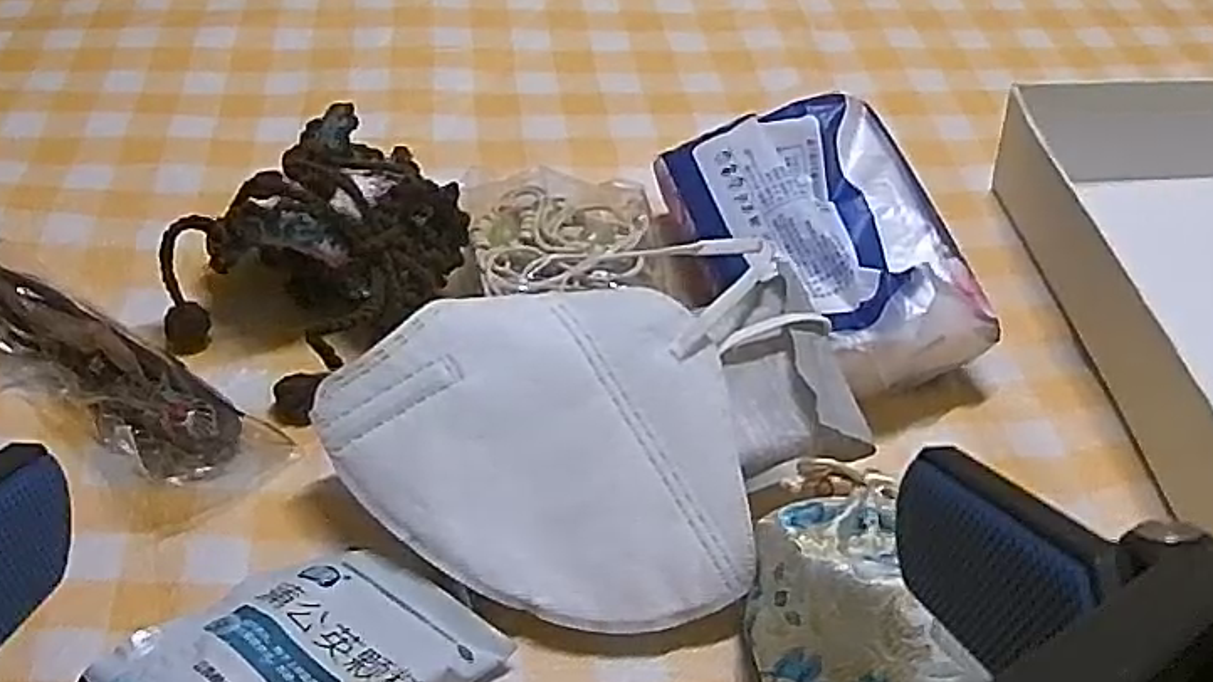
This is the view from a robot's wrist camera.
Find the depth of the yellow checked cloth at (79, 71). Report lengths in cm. Approximately 57.9 cm.
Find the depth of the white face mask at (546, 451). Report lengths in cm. Approximately 34.9 cm.
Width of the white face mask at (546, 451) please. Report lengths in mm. Approximately 114 mm.
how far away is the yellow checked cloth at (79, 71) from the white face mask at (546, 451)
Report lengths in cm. Approximately 33.6 cm.
